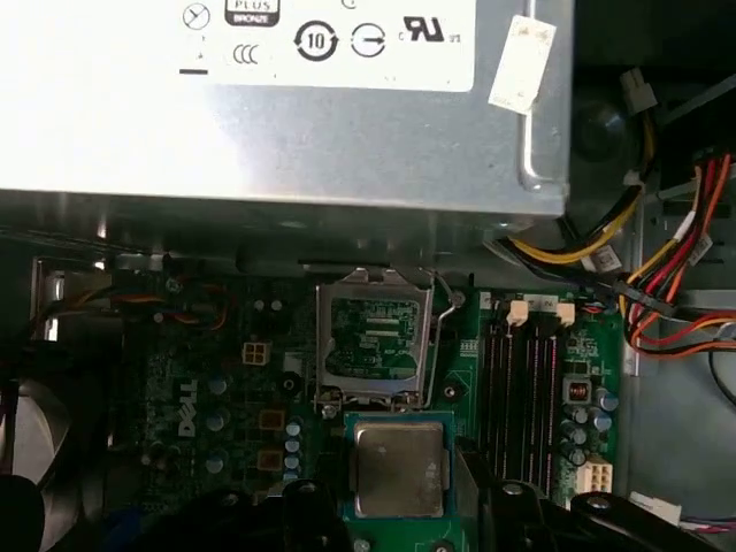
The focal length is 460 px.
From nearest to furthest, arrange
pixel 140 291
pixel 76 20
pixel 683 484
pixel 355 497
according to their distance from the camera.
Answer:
pixel 76 20, pixel 355 497, pixel 140 291, pixel 683 484

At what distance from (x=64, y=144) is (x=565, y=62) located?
8.1 centimetres

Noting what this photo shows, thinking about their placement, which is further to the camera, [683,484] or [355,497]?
[683,484]

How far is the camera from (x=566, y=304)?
0.641ft

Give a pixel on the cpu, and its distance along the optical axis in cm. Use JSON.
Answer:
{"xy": [398, 468], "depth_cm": 15.3}

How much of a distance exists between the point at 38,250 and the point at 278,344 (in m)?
0.100

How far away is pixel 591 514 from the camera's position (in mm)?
102

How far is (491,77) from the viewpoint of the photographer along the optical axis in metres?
0.072

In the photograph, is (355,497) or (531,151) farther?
(355,497)

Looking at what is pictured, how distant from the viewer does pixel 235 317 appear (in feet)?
0.686

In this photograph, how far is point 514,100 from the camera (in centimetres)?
7.2

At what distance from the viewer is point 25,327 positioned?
0.165 m

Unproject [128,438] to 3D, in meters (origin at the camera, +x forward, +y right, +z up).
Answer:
(0.208, -0.111, -0.072)

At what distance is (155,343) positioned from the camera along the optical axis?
0.208 metres

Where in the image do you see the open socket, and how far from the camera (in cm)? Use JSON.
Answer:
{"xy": [374, 342], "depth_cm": 21.2}

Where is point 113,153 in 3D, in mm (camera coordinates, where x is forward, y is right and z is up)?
(71, -40, 20)

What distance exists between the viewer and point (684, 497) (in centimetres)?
22.7

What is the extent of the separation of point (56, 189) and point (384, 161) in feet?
0.171

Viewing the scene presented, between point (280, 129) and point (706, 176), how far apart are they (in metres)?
0.181

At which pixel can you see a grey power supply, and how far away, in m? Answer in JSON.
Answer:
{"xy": [277, 102], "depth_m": 0.072}
